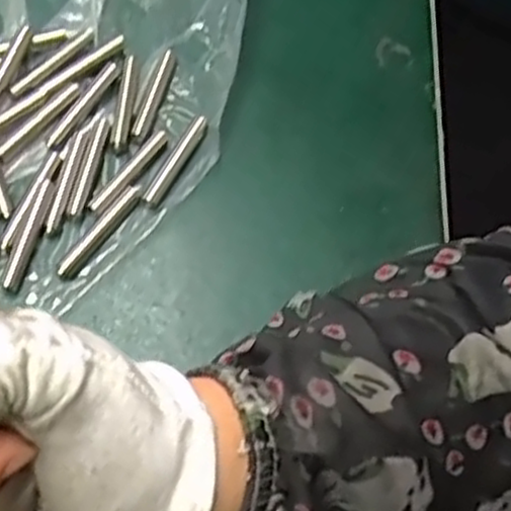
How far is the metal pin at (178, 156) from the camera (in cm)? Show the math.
Edge pixels: (205, 117), (147, 205)
Physical size ≈ 4.6 cm
Size in pixels = √((205 - 147)² + (205 - 117)²) = 105 px
Focal length ≈ 790 px
Depth = focal length · physical size / size in pixels = 790 · 4.6 / 105 = 34.6 cm
